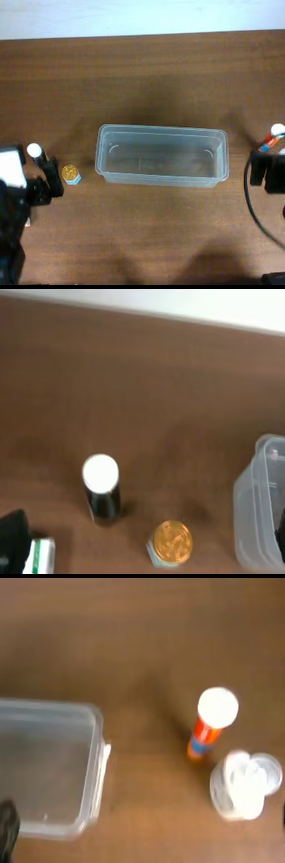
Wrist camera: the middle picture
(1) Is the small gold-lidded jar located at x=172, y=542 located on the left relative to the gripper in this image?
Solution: no
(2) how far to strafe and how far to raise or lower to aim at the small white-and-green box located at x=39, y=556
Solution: 11.4 cm left / 14.6 cm down
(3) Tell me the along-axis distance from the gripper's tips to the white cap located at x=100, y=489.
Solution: 10.2 cm
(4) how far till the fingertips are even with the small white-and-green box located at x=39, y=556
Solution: 9.8 cm
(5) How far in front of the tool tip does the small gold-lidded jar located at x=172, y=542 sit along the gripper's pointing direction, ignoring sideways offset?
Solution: 10.6 cm
